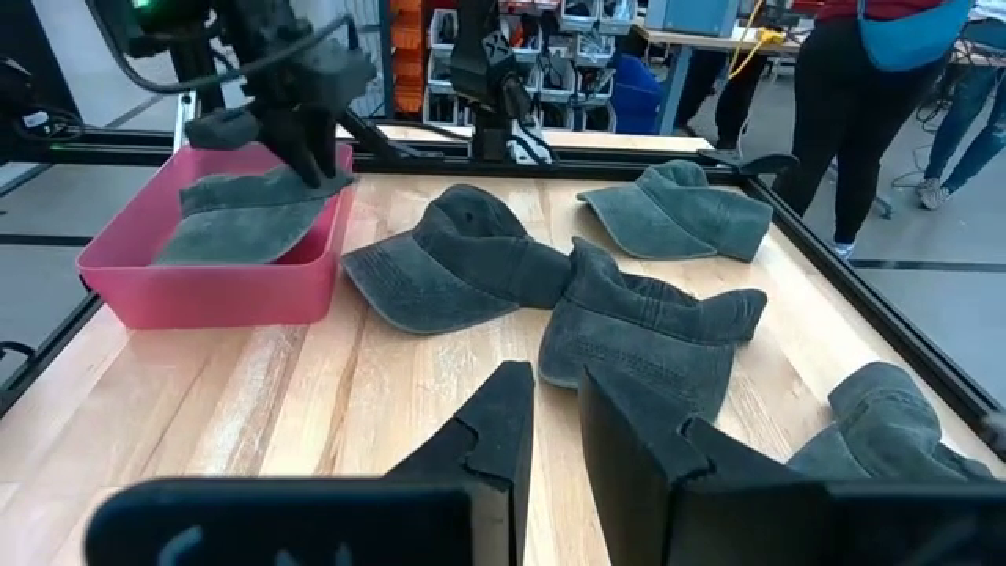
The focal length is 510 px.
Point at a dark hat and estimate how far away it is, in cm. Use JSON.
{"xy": [634, 329], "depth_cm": 39.7}
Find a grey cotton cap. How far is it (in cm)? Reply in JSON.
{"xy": [249, 213], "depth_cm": 46.9}
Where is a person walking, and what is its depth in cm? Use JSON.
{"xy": [980, 84], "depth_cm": 233.3}
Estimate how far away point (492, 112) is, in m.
0.66
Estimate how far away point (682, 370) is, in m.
0.38
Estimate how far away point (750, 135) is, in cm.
312.4
